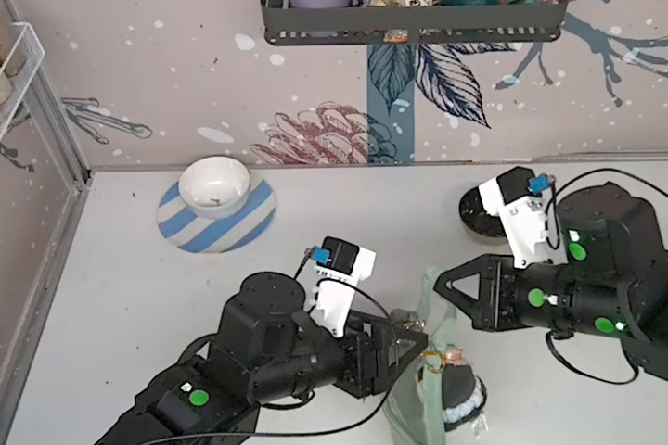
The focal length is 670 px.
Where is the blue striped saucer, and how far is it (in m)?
(189, 232), 1.133 m
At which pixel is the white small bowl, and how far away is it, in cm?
(215, 186), 116.2 cm
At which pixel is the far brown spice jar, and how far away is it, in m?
(1, 39), 0.874 m
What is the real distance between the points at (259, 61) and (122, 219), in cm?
36.1
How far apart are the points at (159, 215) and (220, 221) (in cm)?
11.4
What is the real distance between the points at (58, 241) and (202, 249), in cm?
29.0
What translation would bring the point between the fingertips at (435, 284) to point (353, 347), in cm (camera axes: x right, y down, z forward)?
-8.2, 5.5, -4.6
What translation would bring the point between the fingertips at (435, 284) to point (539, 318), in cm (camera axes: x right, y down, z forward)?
7.9, 2.1, -9.8
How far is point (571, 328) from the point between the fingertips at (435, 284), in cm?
15.4
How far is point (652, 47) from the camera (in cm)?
113.3
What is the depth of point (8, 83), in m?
0.880
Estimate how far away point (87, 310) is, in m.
1.048
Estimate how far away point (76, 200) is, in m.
1.269
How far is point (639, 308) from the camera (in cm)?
50.6
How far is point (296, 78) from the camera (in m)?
1.167
